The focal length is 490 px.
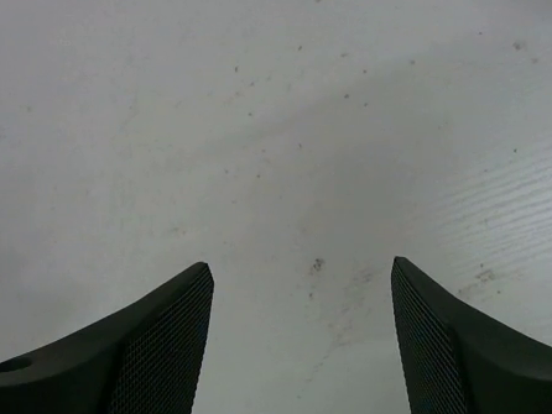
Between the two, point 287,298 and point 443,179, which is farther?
point 287,298

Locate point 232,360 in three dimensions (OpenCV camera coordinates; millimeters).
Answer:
(-27, 97, 310)

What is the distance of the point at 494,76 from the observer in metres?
0.26

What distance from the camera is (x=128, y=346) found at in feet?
0.29

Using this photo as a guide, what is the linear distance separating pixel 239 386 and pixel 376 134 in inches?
6.97

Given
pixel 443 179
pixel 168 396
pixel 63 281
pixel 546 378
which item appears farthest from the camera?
pixel 63 281

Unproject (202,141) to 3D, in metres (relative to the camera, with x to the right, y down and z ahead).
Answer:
(-0.053, -0.048, 0.360)

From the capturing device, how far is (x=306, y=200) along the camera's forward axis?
307mm

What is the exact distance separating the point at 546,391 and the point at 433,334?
4.8 centimetres

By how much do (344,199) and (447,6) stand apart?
5.23 inches

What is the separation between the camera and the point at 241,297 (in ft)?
1.04

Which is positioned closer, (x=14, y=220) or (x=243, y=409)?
(x=243, y=409)

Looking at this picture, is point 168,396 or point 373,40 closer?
point 168,396

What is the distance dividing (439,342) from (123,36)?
0.41 metres

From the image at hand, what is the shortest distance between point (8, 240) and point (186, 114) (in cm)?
21.0

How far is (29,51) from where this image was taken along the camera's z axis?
49.5 cm

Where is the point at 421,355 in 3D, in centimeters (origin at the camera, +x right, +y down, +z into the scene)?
(3.2, 3.3, 10.5)

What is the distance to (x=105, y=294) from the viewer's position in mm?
375

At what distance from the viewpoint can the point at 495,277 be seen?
243mm

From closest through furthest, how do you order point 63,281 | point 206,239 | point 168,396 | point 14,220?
1. point 168,396
2. point 206,239
3. point 63,281
4. point 14,220

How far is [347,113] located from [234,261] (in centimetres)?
12.1

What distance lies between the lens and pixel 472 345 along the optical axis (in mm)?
80

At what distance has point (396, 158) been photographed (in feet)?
0.93
